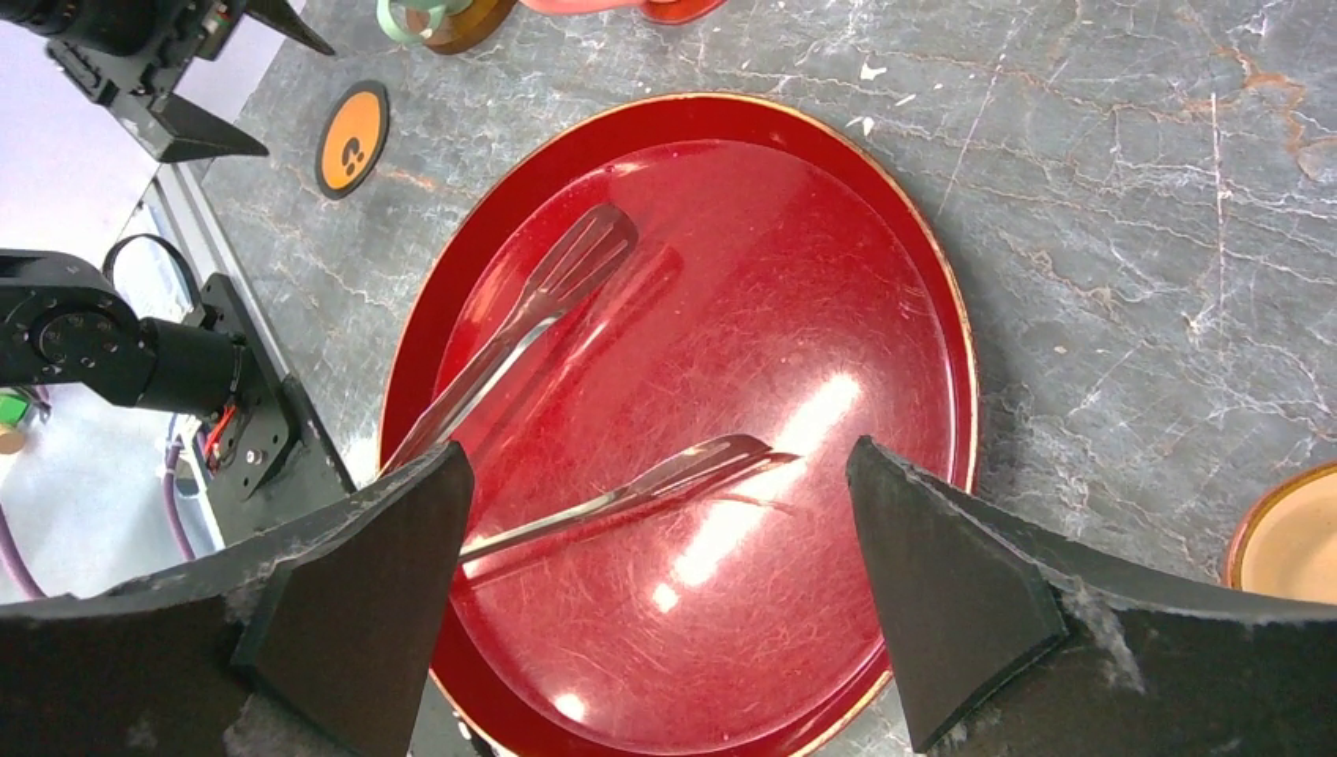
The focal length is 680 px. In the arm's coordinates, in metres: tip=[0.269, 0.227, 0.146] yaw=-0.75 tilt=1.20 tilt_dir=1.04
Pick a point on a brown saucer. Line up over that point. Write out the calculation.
Brown saucer: pixel (1284, 544)
Going straight down, the gripper lands at: (835, 500)
Error right in the image: about 0.120 m
Error up in the image: about -0.019 m
Image right, in the arm's axes = (cos(yaw), sin(yaw)) = (cos(-0.75), sin(-0.75)) = (0.732, -0.682)
Image up, in the arm's axes = (-sin(yaw), cos(yaw)) = (0.682, 0.732)
Move = error right * image right + error up * image up = 0.120 * (0.732, -0.682) + (-0.019) * (0.682, 0.732) = (0.075, -0.096) m
New position = tip + move = (0.269, 0.227) + (0.075, -0.096) = (0.344, 0.131) m
Distance to move = sqrt(0.075^2 + (-0.096)^2) = 0.122 m
Already lined up (within 0.02 m)? 0.122 >= 0.02, so no
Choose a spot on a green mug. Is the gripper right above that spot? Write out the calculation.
Green mug: pixel (405, 35)
Going straight down, the gripper lands at: (835, 500)
Error right in the image: about -0.256 m
Error up in the image: about 0.307 m
Image right, in the arm's axes = (cos(yaw), sin(yaw)) = (cos(-0.75), sin(-0.75)) = (0.732, -0.682)
Image up, in the arm's axes = (-sin(yaw), cos(yaw)) = (0.682, 0.732)
Move = error right * image right + error up * image up = -0.256 * (0.732, -0.682) + 0.307 * (0.682, 0.732) = (0.022, 0.399) m
New position = tip + move = (0.269, 0.227) + (0.022, 0.399) = (0.291, 0.626) m
Distance to move = sqrt(0.022^2 + 0.399^2) = 0.400 m
Lined up (within 0.02 m)? 0.400 >= 0.02, so no
